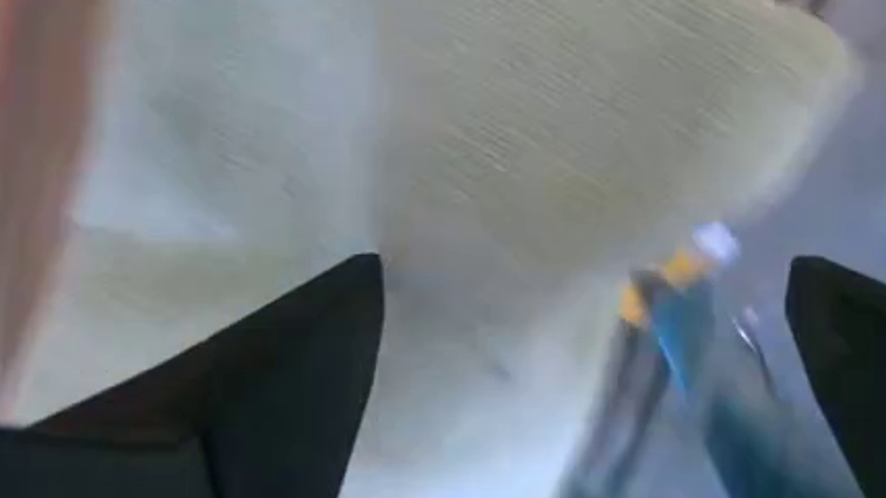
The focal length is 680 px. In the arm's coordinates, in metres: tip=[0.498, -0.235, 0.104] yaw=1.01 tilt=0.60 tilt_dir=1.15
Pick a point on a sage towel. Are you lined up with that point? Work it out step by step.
Sage towel: at (407, 118)
Going straight down, the gripper lands at: (498, 250)
Offset right in the picture ≈ -0.012 m
Offset up in the picture ≈ 0.024 m
Picture right, in the arm's axes = (cos(yaw), sin(yaw)) = (cos(1.01), sin(1.01)) = (0.532, 0.847)
Picture up, in the arm's axes = (-sin(yaw), cos(yaw)) = (-0.847, 0.532)
Move = offset right × picture right + offset up × picture up = -0.012 × (0.532, 0.847) + 0.024 × (-0.847, 0.532) = (-0.027, 0.003) m
Goal = tip + move = (0.498, -0.235) + (-0.027, 0.003) = (0.471, -0.232) m
Distance to move = √((-0.027)² + 0.003²) = 0.027 m
Lined up (within 0.02 m)? 0.027 ≥ 0.02, so no
